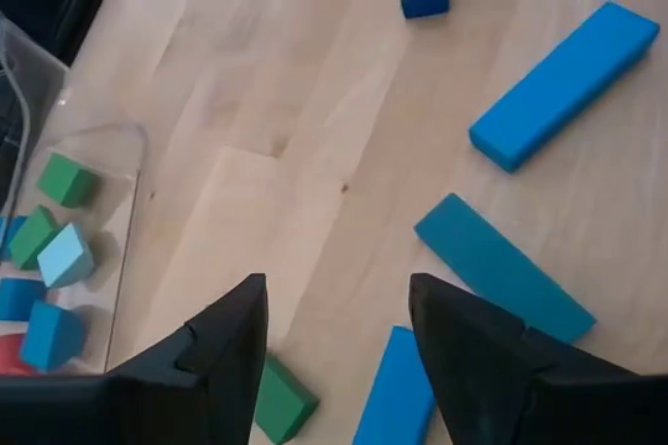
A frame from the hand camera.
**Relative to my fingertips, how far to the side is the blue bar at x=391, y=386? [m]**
right by 0.029

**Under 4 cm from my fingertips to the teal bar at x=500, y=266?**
No.

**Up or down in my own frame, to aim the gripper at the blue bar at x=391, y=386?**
down

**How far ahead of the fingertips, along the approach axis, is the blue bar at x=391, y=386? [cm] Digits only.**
3.9

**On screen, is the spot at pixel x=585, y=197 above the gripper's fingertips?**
Yes.

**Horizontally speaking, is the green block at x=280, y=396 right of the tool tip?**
No.

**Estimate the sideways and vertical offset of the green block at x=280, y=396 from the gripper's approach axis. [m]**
left by 0.018, down by 0.084

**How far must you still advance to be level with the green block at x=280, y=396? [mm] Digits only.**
53

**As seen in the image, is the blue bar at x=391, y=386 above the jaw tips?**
No.

